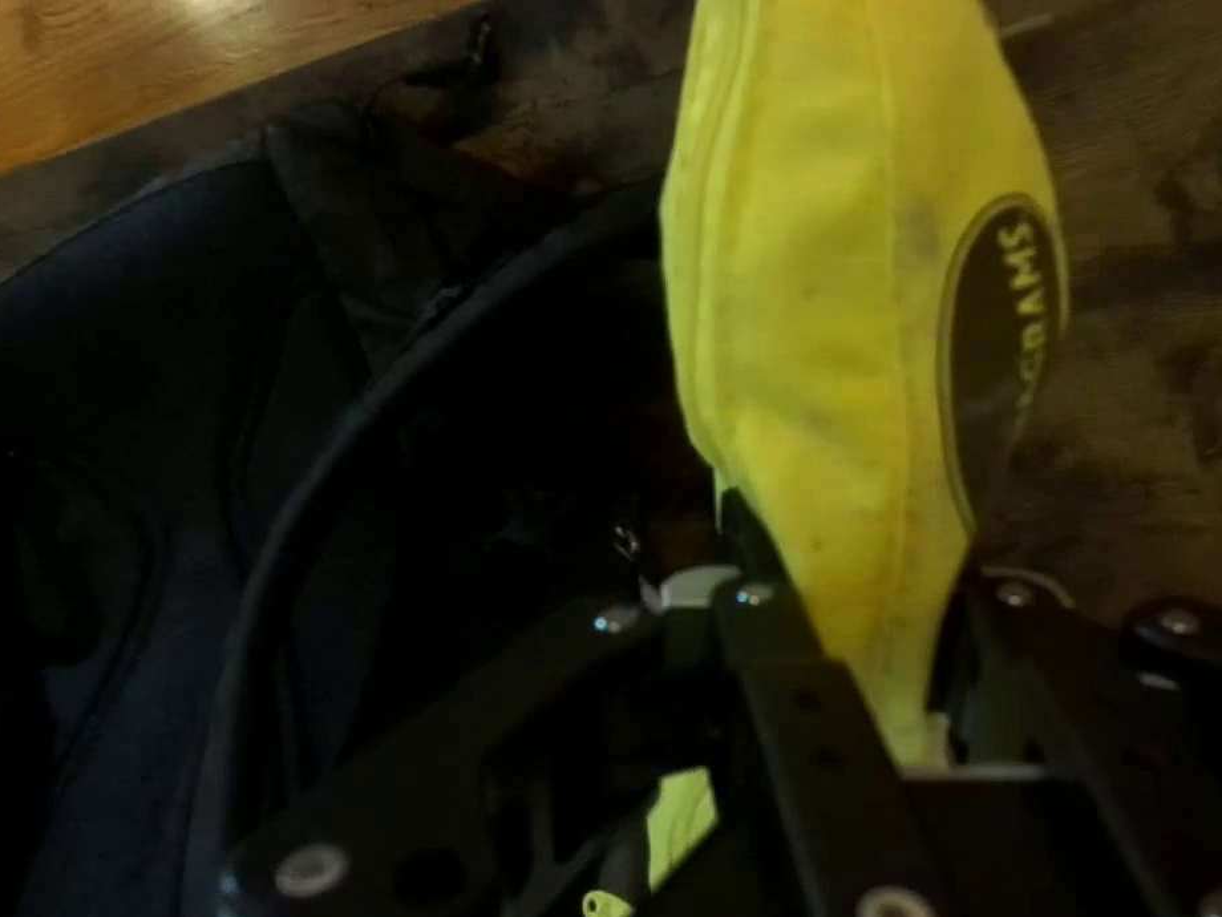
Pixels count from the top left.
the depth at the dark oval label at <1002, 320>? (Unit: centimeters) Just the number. 12.8
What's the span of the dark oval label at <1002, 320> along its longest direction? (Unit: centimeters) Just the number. 4.4
